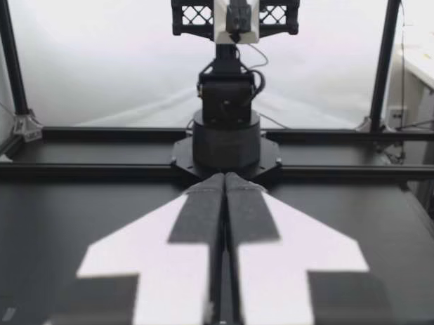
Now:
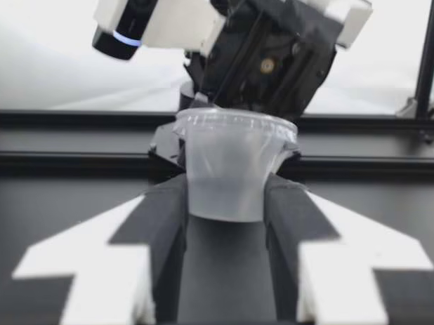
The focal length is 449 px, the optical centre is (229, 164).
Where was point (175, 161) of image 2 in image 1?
[192, 171]
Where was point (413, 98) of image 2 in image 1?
[369, 117]
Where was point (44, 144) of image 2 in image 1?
[88, 156]
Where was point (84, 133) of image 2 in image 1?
[116, 147]
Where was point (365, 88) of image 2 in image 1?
[334, 105]
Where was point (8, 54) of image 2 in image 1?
[49, 81]
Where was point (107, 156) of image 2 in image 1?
[139, 167]
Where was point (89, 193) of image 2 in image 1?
[131, 196]
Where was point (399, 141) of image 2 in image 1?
[357, 151]
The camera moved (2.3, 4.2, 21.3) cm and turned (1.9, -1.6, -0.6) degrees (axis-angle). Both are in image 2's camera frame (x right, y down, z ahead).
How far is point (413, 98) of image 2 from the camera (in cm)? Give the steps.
Match in image 1: (369, 117)
Lens distortion: small
Without the rotation = (369, 117) rotated by (-1.9, 1.6, 0.6) degrees = (383, 133)
Shift in y = 133 - 98 = 35 px
Pixels from centre = 133 - 164 = -31 px
Depth = (focal length * move down - pixels from centre * move ahead) / shift = (449 * 4.2 - (-31) * 21.3) / 35 = (1885.8 - (-660.3)) / 35 = 2546.1 / 35 = 72.7 cm
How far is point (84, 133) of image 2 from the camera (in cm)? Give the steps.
Match in image 1: (116, 147)
Lens distortion: small
Without the rotation = (116, 147) rotated by (-1.9, 1.6, 0.6) degrees = (129, 161)
Shift in x = 129 - 84 = 45 px
Pixels from centre = 129 - 229 = -100 px
Depth = (focal length * move right - pixels from centre * move ahead) / shift = (449 * 2.3 - (-100) * 21.3) / 45 = (1032.7 - (-2130)) / 45 = 3162.7 / 45 = 70.3 cm
